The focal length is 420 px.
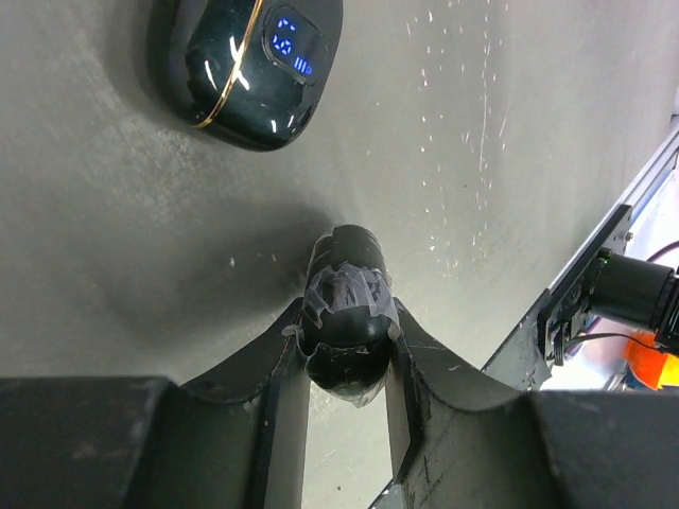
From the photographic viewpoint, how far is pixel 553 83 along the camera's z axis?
0.253 m

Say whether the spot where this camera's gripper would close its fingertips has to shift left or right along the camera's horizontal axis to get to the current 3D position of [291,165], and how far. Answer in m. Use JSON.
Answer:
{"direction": "left", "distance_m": 0.019}

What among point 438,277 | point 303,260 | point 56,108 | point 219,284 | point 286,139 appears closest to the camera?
point 56,108

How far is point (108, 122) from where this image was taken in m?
0.097

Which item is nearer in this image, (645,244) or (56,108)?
(56,108)

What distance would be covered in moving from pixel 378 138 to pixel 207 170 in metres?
0.071

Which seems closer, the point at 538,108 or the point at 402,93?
the point at 402,93

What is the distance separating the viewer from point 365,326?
0.344 ft

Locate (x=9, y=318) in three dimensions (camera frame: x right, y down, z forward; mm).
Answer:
(-78, 15, 95)

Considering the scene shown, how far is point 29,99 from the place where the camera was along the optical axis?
86mm

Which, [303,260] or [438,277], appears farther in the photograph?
[438,277]

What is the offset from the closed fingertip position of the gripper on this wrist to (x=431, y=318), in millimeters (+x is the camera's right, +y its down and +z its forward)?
(47, 16, 81)

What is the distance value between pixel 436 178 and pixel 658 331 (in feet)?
0.954

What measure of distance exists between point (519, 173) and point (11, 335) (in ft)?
0.831

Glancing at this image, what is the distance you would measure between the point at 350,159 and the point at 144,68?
75 mm

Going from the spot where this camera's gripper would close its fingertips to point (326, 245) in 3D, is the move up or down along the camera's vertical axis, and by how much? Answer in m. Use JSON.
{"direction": "up", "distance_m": 0.022}

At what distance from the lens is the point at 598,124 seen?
1.079 feet

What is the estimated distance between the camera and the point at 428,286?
0.715 feet

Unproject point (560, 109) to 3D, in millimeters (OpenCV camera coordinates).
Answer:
(142, -96, 270)

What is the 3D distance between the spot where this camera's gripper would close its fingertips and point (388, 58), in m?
0.093

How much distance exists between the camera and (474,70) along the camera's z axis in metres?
0.193

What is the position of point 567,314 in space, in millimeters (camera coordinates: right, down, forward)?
(201, 54, 372)

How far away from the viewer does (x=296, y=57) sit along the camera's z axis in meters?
0.102

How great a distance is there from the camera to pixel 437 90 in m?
0.178

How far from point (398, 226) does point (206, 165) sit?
3.70 inches

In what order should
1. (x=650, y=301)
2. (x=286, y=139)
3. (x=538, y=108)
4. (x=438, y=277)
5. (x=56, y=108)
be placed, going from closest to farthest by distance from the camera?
(x=56, y=108)
(x=286, y=139)
(x=438, y=277)
(x=538, y=108)
(x=650, y=301)

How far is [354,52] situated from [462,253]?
131 millimetres
